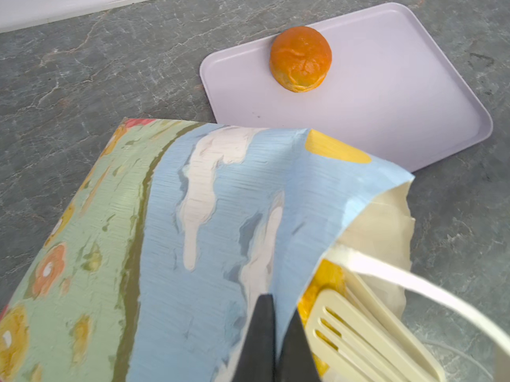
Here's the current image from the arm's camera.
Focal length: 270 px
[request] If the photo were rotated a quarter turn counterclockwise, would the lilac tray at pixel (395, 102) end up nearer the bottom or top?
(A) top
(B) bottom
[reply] (A) top
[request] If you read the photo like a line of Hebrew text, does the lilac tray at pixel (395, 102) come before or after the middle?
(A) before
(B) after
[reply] (A) before
